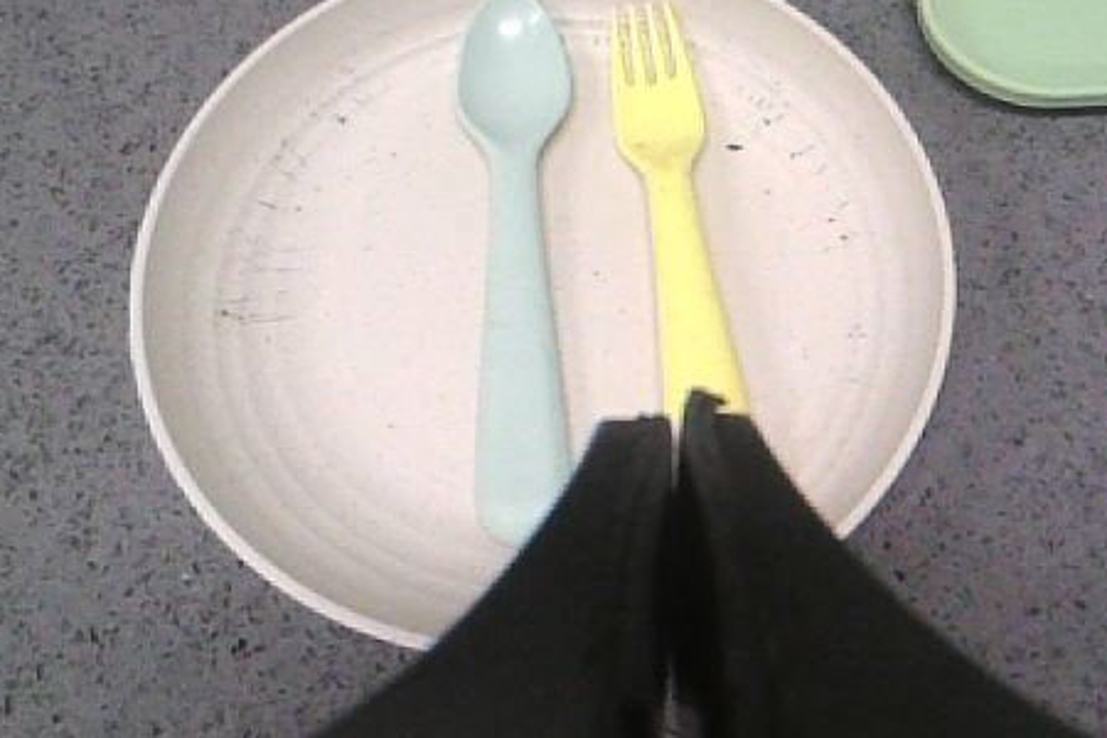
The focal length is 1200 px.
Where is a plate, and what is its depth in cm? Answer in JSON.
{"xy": [308, 276], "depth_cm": 31.7}
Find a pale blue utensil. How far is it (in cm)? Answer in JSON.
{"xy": [515, 79], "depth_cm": 34.0}
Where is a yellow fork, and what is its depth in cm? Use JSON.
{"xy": [658, 109], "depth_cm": 34.0}
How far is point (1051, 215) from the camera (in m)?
0.34
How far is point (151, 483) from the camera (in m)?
0.29
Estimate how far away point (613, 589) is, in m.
0.09
